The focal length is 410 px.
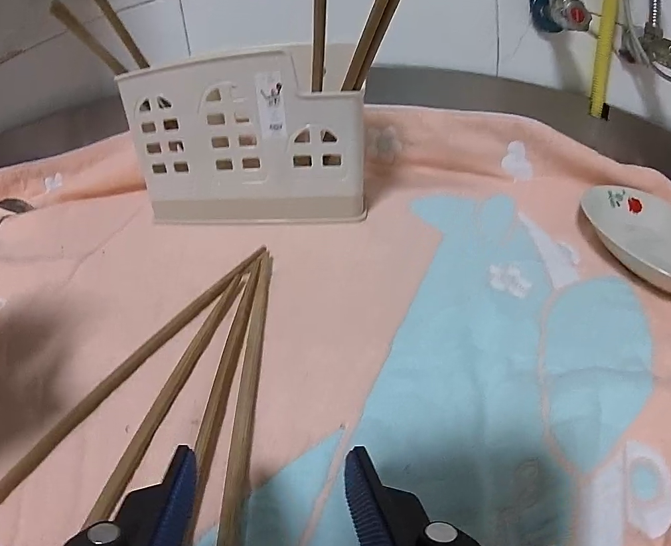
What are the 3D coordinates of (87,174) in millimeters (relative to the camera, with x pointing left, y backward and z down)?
(289, -421, -133)

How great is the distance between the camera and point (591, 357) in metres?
0.20

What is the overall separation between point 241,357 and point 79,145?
0.40 meters

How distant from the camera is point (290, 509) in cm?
13.8

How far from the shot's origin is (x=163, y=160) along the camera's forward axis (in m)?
0.31

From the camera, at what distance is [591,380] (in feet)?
0.62

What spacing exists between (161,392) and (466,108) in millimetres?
384

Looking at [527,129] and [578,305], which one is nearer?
[578,305]

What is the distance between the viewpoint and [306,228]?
325mm

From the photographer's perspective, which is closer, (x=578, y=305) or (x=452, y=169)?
(x=578, y=305)

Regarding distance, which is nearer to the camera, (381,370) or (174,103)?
(381,370)

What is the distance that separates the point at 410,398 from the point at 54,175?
0.51 m

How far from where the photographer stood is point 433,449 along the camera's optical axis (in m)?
0.16

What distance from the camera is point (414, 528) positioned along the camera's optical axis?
0.07 metres

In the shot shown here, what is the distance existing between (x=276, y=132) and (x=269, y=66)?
5.2cm

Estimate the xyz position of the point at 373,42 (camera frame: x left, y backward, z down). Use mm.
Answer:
(-31, -245, -156)

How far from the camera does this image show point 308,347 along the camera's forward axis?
0.700ft

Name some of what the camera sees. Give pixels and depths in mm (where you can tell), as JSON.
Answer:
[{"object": "holder", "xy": [249, 155], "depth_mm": 303}, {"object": "peach cloth", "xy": [402, 182], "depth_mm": 404}, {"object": "small white dish", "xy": [661, 248]}]
